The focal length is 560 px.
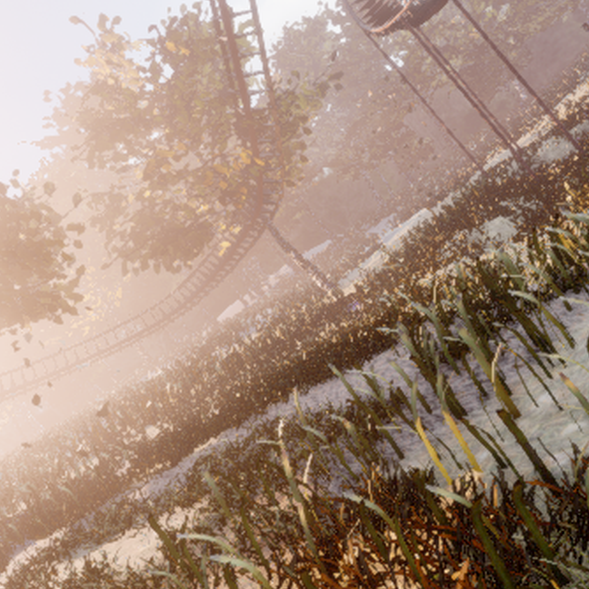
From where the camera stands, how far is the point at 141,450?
18.0m

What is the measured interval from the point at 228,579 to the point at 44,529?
36.1ft

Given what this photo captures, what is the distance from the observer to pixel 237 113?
30.2 m

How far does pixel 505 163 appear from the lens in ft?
110

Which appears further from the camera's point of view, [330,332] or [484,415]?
[330,332]

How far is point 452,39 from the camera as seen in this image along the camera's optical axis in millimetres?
83808

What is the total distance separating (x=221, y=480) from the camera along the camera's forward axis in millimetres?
9340

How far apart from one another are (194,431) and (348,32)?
244 ft

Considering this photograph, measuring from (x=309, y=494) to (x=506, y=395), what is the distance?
8.98ft

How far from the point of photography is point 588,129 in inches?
1161

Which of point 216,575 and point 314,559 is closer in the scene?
point 314,559

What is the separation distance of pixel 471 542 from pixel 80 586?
684cm

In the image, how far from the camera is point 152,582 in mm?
6699

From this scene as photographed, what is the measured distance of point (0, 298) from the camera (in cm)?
1641

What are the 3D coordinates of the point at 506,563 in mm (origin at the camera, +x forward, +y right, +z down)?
(3559, 1293, 1674)

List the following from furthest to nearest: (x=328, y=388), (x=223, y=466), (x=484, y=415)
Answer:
(x=328, y=388) > (x=223, y=466) > (x=484, y=415)

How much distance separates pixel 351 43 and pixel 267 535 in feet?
274

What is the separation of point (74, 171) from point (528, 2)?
203ft

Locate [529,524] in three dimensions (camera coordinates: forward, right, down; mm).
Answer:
(3383, 1354, 1354)

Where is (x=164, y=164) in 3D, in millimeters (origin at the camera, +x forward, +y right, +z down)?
(28613, -6759, -6553)

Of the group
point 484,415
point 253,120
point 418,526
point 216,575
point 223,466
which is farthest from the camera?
point 253,120

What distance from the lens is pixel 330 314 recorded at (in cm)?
2611

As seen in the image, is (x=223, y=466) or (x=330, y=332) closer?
(x=223, y=466)
